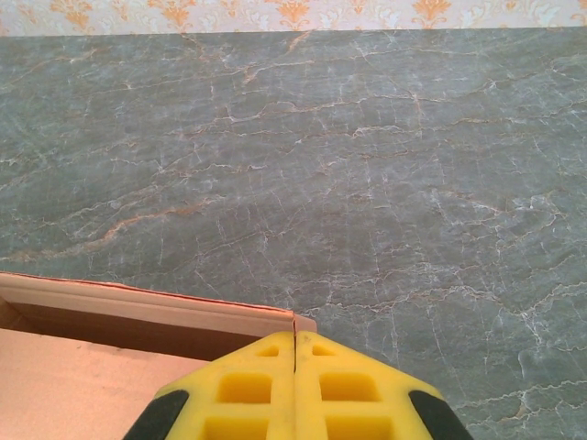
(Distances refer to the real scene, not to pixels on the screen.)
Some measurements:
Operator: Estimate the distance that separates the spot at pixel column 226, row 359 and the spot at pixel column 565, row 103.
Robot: 34.1 centimeters
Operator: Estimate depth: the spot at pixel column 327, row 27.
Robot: 39.4 centimeters
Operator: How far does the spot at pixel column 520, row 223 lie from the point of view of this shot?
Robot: 24.0 centimeters
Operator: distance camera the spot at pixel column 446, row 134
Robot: 29.1 centimeters
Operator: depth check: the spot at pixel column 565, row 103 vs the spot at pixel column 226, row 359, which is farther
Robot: the spot at pixel column 565, row 103
